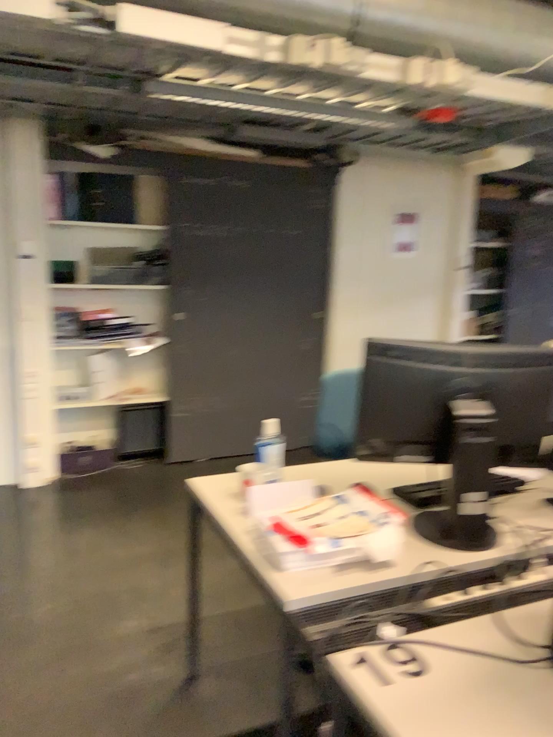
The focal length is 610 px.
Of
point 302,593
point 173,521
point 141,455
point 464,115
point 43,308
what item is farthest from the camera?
point 141,455

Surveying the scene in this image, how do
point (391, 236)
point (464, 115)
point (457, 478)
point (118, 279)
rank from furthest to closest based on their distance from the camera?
point (391, 236)
point (118, 279)
point (464, 115)
point (457, 478)

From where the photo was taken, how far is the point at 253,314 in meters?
4.45

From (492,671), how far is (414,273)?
4.07 metres

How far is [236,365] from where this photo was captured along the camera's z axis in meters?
4.47

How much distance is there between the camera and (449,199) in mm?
4941

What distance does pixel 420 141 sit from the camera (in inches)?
131

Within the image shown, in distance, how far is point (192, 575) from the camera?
221 cm

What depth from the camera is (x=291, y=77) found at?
2.28m

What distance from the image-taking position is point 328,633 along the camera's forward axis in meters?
1.31

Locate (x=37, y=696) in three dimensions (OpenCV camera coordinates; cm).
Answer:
(-81, 112, 207)

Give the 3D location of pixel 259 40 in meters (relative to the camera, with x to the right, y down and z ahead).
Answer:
(-0.06, -1.08, 2.03)

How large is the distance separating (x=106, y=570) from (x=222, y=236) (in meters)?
2.36

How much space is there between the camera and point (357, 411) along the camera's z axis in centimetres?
173

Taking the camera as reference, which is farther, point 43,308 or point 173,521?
point 43,308

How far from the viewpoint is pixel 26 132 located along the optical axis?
3.64 m

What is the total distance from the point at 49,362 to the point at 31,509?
3.23 ft

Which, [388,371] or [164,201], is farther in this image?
[164,201]

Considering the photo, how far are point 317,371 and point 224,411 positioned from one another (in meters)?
0.81

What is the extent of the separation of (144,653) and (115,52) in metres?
2.16

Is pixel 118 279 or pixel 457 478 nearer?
pixel 457 478

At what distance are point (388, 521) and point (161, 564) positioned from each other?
1.65 m

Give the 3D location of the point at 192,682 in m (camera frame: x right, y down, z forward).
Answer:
(-0.30, 1.11, 2.14)
